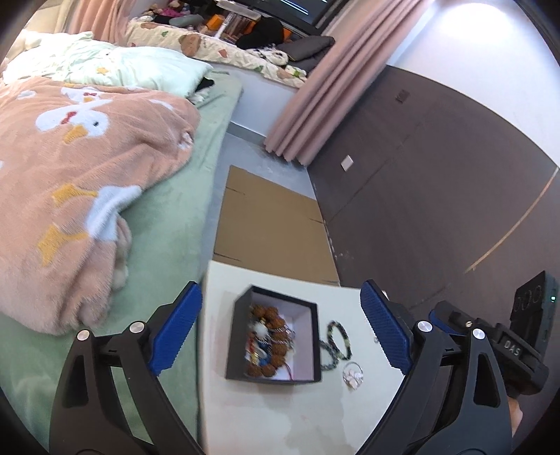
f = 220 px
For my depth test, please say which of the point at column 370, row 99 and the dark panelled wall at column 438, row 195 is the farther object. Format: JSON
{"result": "point at column 370, row 99"}
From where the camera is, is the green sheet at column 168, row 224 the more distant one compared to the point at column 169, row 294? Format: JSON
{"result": true}
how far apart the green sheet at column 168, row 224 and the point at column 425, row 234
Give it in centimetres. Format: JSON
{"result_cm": 92.8}
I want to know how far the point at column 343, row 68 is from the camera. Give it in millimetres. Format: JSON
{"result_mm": 1163}
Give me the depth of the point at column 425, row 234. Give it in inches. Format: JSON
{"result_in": 30.5}
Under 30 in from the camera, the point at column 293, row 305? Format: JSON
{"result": true}
